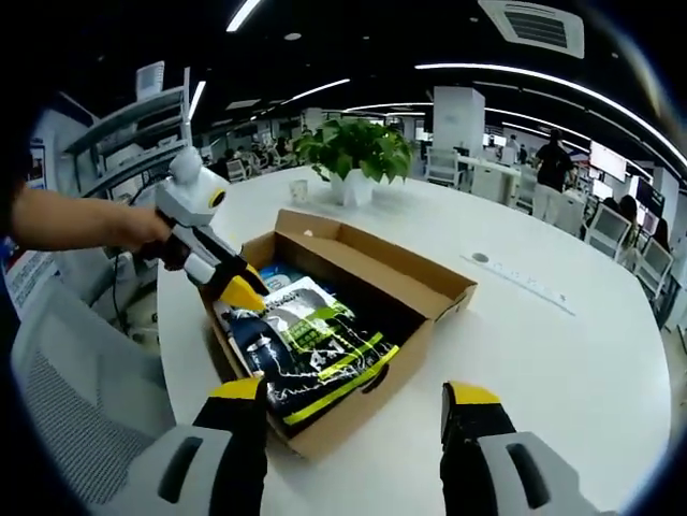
Estimate the distance between the camera and the box at (354, 425). (in cm)
17.3 cm
Checking: how far is the round socket plate at (480, 258) from my camera right now? (in cm)
43.9 cm
Which one is deeper in the image, the spot at (205, 141) or the potted plant at (360, 151)?
The spot at (205, 141)
Q: distance between the box at (354, 425) and the dark pouch at (311, 355)? (in cm)
7.6 cm
